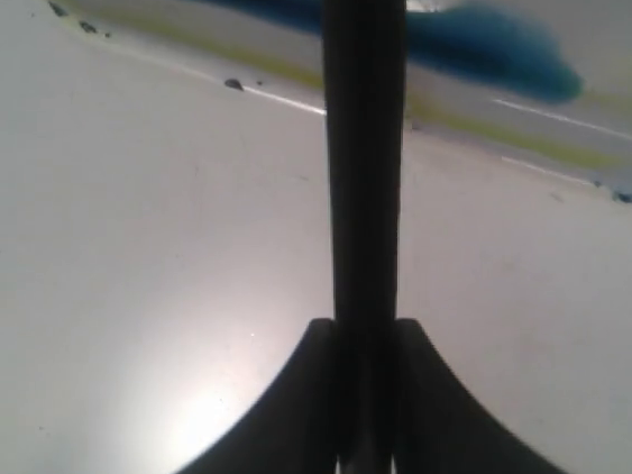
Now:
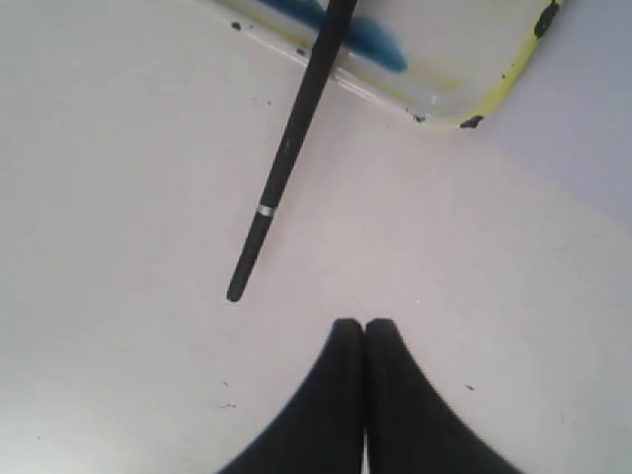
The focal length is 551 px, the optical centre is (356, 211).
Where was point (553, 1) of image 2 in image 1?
out of view
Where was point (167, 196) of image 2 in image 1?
[225, 305]
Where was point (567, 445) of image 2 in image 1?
out of view
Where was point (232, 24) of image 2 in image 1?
[228, 82]
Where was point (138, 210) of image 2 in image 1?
[196, 322]
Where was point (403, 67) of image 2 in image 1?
[573, 92]
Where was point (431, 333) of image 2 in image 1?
out of view
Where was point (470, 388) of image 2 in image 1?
out of view
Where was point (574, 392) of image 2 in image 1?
out of view
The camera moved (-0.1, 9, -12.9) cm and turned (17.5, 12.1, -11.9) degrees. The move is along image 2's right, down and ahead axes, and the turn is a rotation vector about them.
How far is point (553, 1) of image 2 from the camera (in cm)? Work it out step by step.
Same point in image 1: out of view, so can't triangulate
Estimated depth: about 24.1 cm
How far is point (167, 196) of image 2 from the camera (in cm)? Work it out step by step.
Same point in image 1: (225, 305)
Lens distortion: small
With the camera's turn undone = (225, 305) rotated by (-17.5, -12.1, 11.9) degrees = (32, 460)
Parallax in y = 460 - 196 = 264 px
Pixels from centre = 460 - 211 = 249 px
Depth = (focal length * move down - pixels from centre * move ahead) / parallax = (551 * 9 - 249 * (-12.9)) / 264 = (4959 - (-3212.1)) / 264 = 8171.1 / 264 = 31.0 cm
